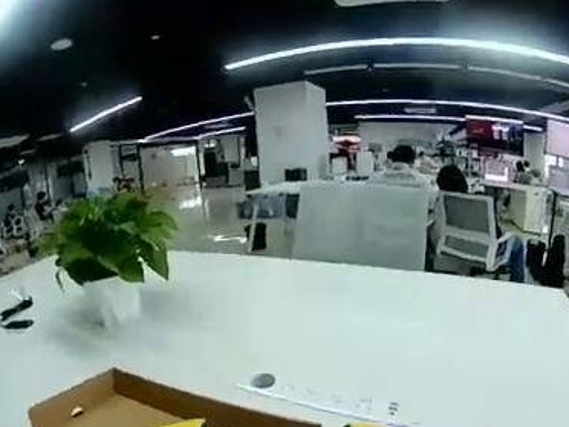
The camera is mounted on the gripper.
* **camera-nearest of the point at (406, 61) and the potted plant at (110, 253):** the potted plant at (110, 253)
* **the point at (315, 155) camera distance:** 582 centimeters
* **the point at (318, 42) z-depth:** 345 centimeters
* **the point at (488, 372) depth:** 43 centimeters
* **farther object (the point at (133, 129) | the point at (323, 254)):** the point at (133, 129)
* **3D dist the potted plant at (110, 253) to the point at (488, 372):** 80 centimeters
* **the point at (329, 110) depth:** 589 centimeters
